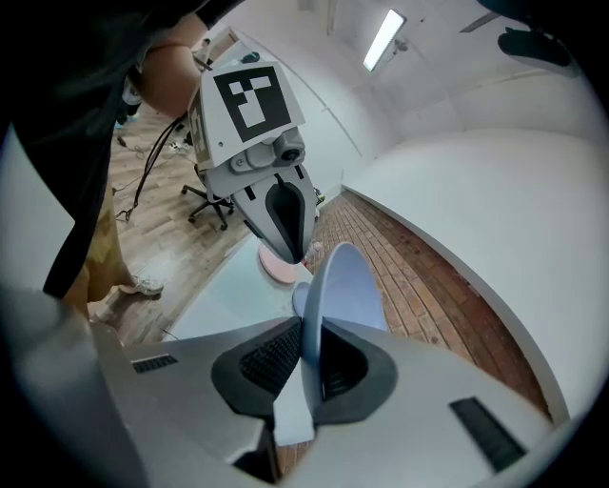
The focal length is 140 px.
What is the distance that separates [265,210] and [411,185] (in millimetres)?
1317

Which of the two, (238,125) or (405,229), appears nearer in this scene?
(238,125)

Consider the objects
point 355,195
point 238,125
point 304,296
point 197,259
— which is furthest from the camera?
point 355,195

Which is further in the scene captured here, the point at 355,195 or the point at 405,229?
the point at 355,195

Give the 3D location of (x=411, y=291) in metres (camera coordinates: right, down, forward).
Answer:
(0.487, 0.205, 0.580)

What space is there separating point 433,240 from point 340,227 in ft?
3.720

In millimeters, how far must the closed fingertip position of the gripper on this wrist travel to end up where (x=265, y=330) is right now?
32

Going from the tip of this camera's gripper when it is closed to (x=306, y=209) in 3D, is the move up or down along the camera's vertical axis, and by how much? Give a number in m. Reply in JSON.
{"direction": "up", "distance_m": 0.099}

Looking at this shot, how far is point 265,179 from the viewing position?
13.2 centimetres

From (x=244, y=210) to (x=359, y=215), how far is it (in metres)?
1.601

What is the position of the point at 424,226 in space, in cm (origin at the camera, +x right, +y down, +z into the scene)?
(59.8, -10.9, 61.8)

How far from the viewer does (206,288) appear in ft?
1.121

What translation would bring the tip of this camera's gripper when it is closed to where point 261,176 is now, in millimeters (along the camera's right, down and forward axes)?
(-38, -121, 20)

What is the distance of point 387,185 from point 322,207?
1767mm

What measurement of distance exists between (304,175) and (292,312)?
0.557 meters

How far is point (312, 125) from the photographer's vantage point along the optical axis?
237.9 centimetres

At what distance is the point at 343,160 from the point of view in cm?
272.2

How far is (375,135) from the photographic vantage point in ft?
8.037

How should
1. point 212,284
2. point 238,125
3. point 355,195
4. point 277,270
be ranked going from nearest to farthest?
1. point 238,125
2. point 212,284
3. point 277,270
4. point 355,195

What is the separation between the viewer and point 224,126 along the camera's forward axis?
7.4 cm

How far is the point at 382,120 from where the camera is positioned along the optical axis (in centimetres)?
226.4

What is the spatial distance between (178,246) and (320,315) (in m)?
1.377

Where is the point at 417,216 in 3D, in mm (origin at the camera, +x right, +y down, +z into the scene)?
(628, -178, 707)

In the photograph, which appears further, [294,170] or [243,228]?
[243,228]

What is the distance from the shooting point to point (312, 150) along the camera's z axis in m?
2.618

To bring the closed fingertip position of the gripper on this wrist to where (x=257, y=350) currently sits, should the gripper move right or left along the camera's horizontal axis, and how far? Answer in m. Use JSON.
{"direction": "left", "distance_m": 0.018}

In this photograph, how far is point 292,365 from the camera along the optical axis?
0.091 meters
